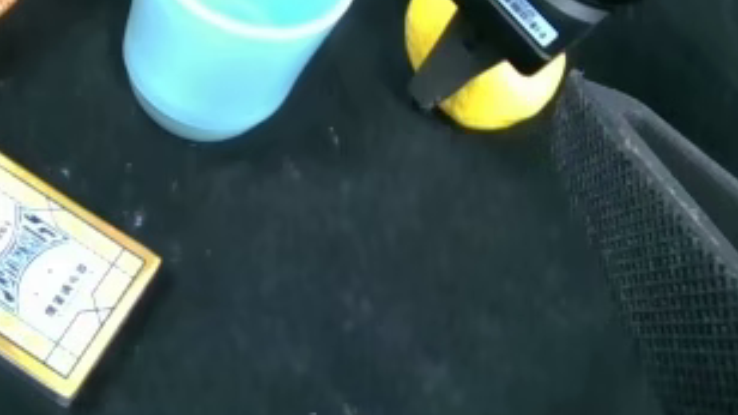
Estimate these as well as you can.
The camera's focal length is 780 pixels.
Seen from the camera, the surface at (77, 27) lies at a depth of 33.0 centimeters.
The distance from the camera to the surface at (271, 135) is 34.8 centimeters.
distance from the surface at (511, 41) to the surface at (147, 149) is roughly 15.4 centimeters
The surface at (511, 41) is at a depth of 31.3 centimeters.
